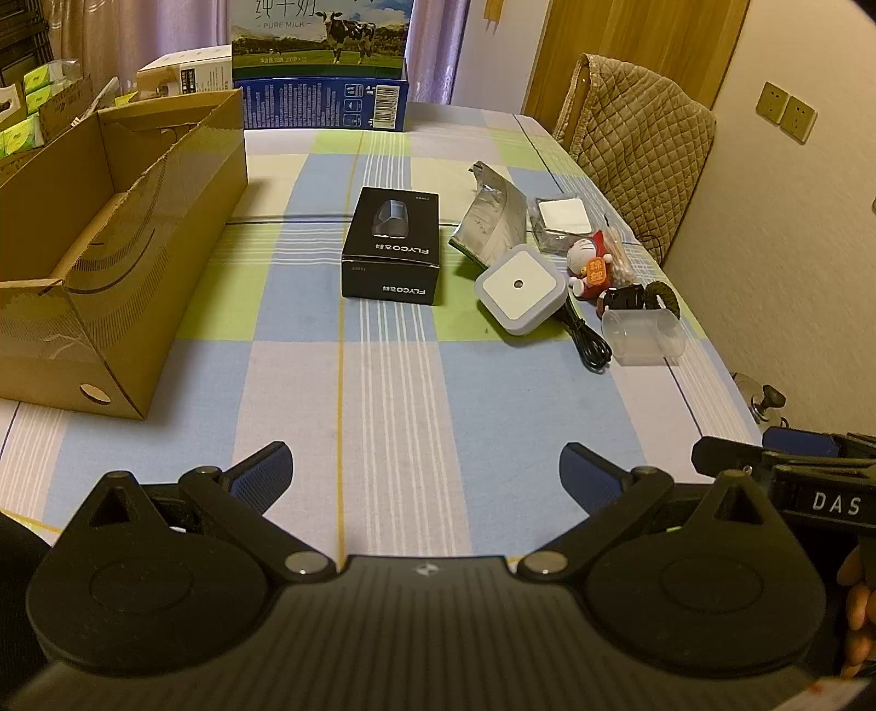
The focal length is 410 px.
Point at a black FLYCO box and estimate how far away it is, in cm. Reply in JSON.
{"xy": [390, 252], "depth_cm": 31.9}
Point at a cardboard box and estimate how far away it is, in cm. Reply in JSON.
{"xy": [114, 218], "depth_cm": 17.6}
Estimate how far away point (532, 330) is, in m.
0.325
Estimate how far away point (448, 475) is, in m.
0.249
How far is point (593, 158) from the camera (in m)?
0.769
